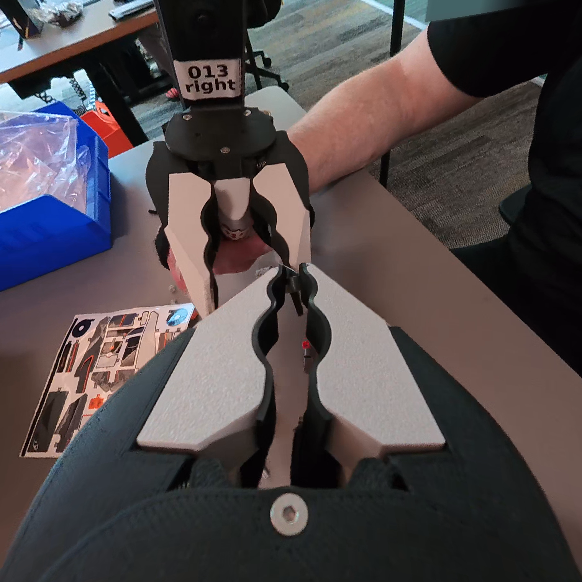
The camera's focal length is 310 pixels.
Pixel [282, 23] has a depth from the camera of 2.53 meters.
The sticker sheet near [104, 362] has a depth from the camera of 0.32 meters.
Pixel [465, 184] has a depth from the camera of 1.35 meters.
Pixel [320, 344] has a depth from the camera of 0.10 meters.
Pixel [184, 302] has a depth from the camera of 0.35 meters.
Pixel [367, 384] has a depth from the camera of 0.08 meters.
